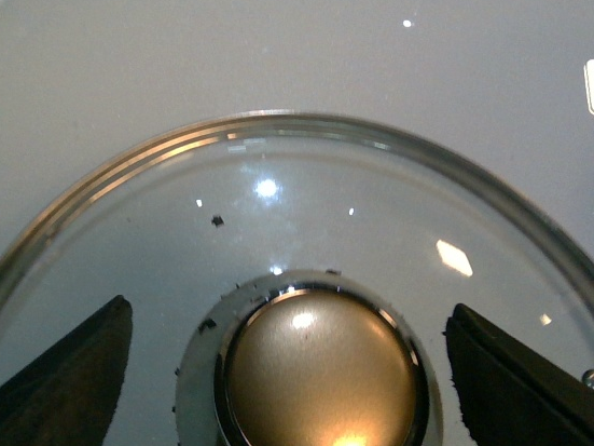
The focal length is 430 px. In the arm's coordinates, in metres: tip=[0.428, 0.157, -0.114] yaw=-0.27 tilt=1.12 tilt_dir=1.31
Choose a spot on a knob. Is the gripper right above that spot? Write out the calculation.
Knob: pixel (323, 384)
Going straight down, the gripper lands at: (285, 314)
Offset right in the picture ≈ 0.006 m
Offset up in the picture ≈ -0.018 m
Picture right, in the arm's axes = (cos(yaw), sin(yaw)) = (cos(-0.27), sin(-0.27)) = (0.964, -0.267)
Picture up, in the arm's axes = (-sin(yaw), cos(yaw)) = (0.267, 0.964)
Move = offset right * picture right + offset up * picture up = 0.006 * (0.964, -0.267) + (-0.018) * (0.267, 0.964) = (0.001, -0.019) m
Target = tip + move = (0.428, 0.157) + (0.001, -0.019) = (0.429, 0.138) m
Distance to move = sqrt(0.001^2 + (-0.019)^2) = 0.019 m
Lined up (within 0.02 m)? 0.019 < 0.02, so yes
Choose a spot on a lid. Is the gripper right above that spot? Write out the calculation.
Lid: pixel (121, 239)
Going straight down, the gripper lands at: (285, 314)
Offset right in the picture ≈ -0.061 m
Offset up in the picture ≈ 0.054 m
Picture right, in the arm's axes = (cos(yaw), sin(yaw)) = (cos(-0.27), sin(-0.27)) = (0.964, -0.267)
Picture up, in the arm's axes = (-sin(yaw), cos(yaw)) = (0.267, 0.964)
Move = offset right * picture right + offset up * picture up = -0.061 * (0.964, -0.267) + 0.054 * (0.267, 0.964) = (-0.044, 0.068) m
Target = tip + move = (0.428, 0.157) + (-0.044, 0.068) = (0.384, 0.225) m
Distance to move = sqrt((-0.044)^2 + 0.068^2) = 0.081 m
Lined up (within 0.02 m)? 0.081 >= 0.02, so no
